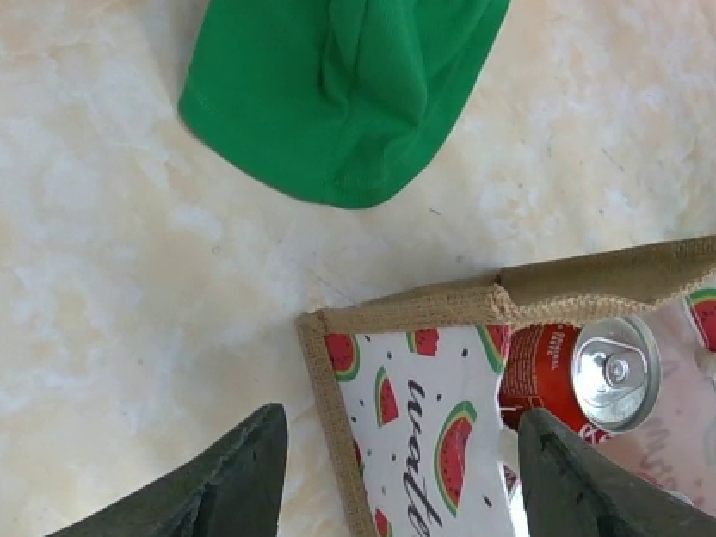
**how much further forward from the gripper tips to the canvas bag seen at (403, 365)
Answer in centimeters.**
8.1 cm

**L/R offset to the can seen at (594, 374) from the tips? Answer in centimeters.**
right by 8.0 cm

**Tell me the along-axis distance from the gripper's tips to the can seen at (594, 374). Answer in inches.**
3.5 in

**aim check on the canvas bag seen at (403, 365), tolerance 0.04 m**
no

